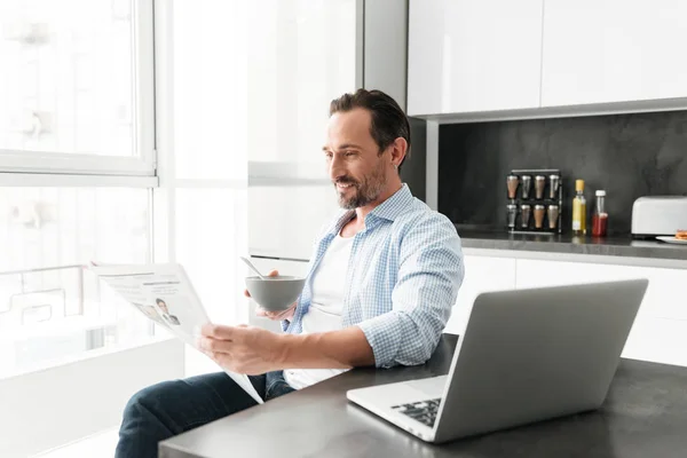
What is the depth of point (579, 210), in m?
3.127
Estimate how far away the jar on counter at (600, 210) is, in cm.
308.7
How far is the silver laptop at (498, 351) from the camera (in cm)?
87.4
